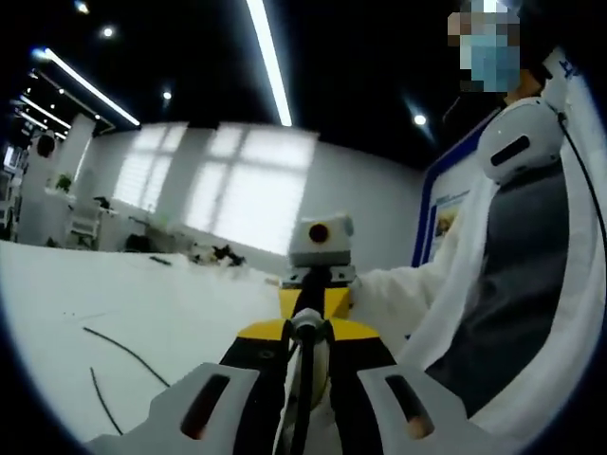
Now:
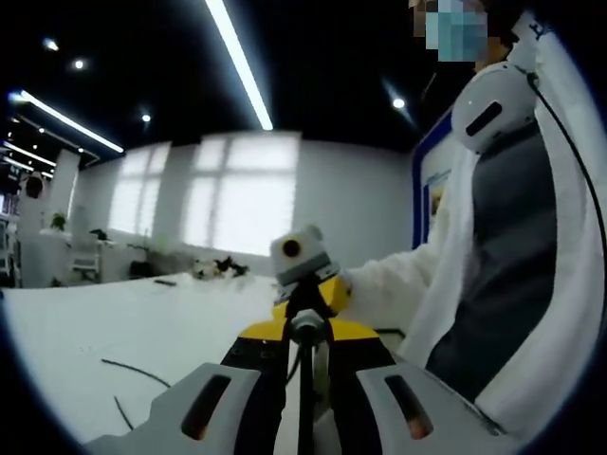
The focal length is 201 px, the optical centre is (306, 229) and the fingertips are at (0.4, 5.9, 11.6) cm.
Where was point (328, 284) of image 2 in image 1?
[333, 292]
